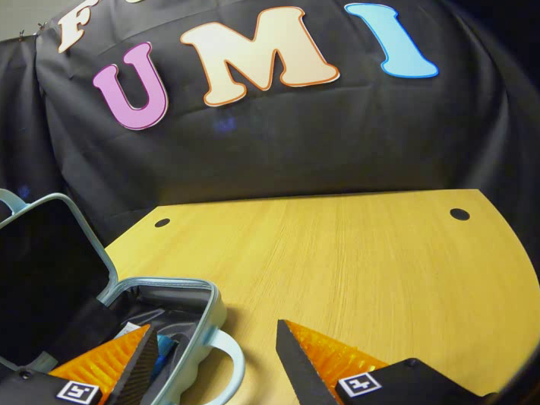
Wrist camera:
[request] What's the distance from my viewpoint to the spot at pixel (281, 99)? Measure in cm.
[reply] 61
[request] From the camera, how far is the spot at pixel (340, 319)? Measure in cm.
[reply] 32
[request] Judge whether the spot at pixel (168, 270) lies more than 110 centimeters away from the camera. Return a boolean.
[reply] false
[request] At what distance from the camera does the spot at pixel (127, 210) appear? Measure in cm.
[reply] 87
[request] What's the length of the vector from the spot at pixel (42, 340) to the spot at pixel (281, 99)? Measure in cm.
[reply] 79
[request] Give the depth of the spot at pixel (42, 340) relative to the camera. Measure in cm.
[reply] 19
